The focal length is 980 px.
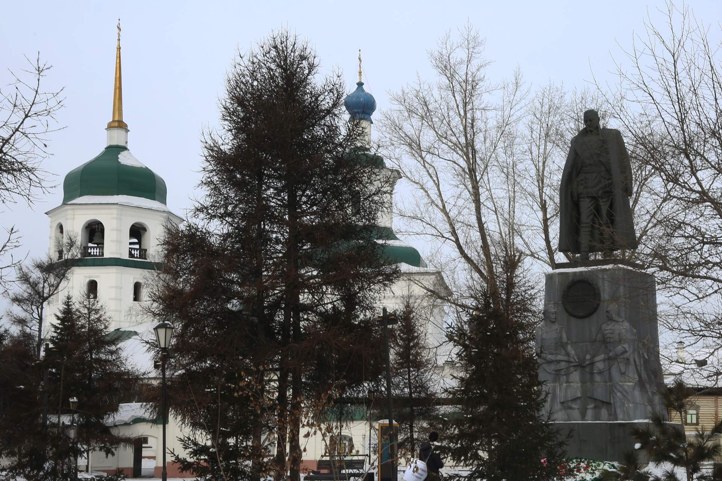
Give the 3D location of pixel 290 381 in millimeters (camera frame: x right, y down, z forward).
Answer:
(-1305, 2603, 18000)

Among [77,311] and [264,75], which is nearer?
[264,75]

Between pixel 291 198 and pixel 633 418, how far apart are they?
8.85 m

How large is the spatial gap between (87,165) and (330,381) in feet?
117

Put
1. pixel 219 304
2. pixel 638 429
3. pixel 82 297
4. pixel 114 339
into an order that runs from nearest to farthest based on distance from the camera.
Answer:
pixel 638 429, pixel 219 304, pixel 114 339, pixel 82 297

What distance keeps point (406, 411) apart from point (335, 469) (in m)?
17.4

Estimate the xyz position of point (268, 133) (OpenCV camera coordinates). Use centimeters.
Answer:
(-176, -204, 1859)

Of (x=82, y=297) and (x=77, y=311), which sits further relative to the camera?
(x=82, y=297)

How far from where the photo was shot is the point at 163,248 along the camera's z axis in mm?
20062

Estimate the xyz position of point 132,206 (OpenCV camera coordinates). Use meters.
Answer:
(-11.33, -1.68, 48.50)

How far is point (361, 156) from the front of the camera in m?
19.5

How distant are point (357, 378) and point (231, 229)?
3.73 meters

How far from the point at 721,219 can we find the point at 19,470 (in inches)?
604

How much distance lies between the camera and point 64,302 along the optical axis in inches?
988

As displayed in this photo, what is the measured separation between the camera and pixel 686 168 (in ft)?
33.4

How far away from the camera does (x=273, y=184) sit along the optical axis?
19062 millimetres

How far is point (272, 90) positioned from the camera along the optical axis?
1967 cm

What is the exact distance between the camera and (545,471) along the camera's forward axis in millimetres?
10633

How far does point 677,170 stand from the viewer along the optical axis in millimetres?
10109

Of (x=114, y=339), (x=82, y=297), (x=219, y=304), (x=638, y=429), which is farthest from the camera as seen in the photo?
(x=82, y=297)

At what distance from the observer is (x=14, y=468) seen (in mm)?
19656

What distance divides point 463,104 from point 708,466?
16.6 metres

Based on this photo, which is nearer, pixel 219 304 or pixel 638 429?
pixel 638 429
